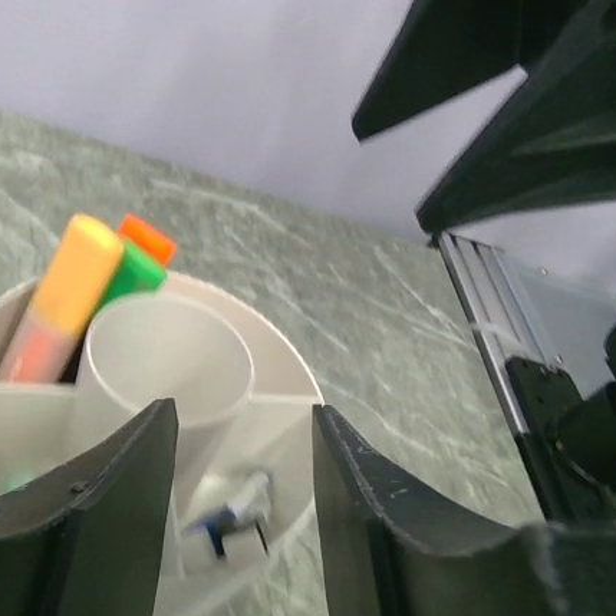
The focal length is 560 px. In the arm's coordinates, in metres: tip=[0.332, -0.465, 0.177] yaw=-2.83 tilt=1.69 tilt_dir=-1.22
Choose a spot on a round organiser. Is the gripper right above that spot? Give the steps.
Round organiser: at (5, 427)
Spot straight below the gripper: (193, 520)
Error right in the picture ≈ -0.071 m
Error up in the picture ≈ 0.032 m
Picture right, in the arm's axes = (cos(yaw), sin(yaw)) = (cos(-2.83), sin(-2.83)) = (-0.952, -0.307)
Picture up, in the arm's axes = (-sin(yaw), cos(yaw)) = (0.307, -0.952)
Move = error right × picture right + error up × picture up = -0.071 × (-0.952, -0.307) + 0.032 × (0.307, -0.952) = (0.077, -0.009) m
Goal = tip + move = (0.332, -0.465) + (0.077, -0.009) = (0.409, -0.474) m
Distance to move = √(0.077² + (-0.009)²) = 0.078 m
Lined up (within 0.02 m)? 0.078 ≥ 0.02, so no
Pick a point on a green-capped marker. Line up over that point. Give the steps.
Green-capped marker: at (140, 273)
Spot straight below the gripper: (193, 520)
Error right in the picture ≈ -0.038 m
Error up in the picture ≈ 0.085 m
Picture right, in the arm's axes = (cos(yaw), sin(yaw)) = (cos(-2.83), sin(-2.83)) = (-0.952, -0.307)
Picture up, in the arm's axes = (-sin(yaw), cos(yaw)) = (0.307, -0.952)
Move = error right × picture right + error up × picture up = -0.038 × (-0.952, -0.307) + 0.085 × (0.307, -0.952) = (0.062, -0.069) m
Goal = tip + move = (0.332, -0.465) + (0.062, -0.069) = (0.394, -0.534) m
Distance to move = √(0.062² + (-0.069)²) = 0.093 m
Lined up before moving (within 0.02 m)? 0.093 ≥ 0.02, so no
